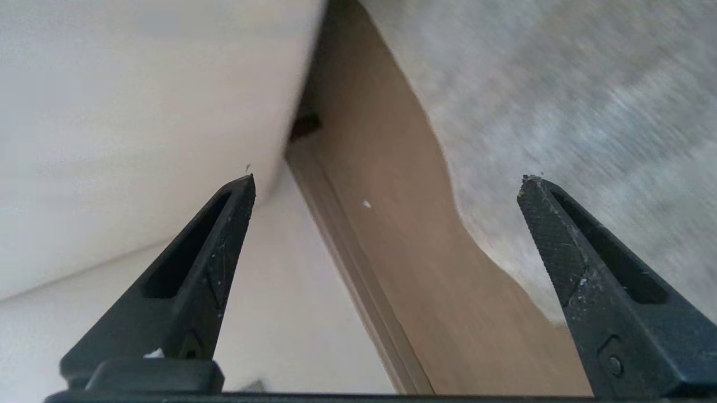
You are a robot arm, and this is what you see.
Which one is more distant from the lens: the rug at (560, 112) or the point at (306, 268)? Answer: point at (306, 268)
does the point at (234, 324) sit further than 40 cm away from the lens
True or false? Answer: true
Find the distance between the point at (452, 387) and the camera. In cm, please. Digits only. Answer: 67.5
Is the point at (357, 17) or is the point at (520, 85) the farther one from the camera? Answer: point at (357, 17)
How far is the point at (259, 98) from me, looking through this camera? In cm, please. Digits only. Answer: 41.4
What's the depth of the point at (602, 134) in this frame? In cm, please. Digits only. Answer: 28.9
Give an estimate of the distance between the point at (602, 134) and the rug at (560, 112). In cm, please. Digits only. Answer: 4.4
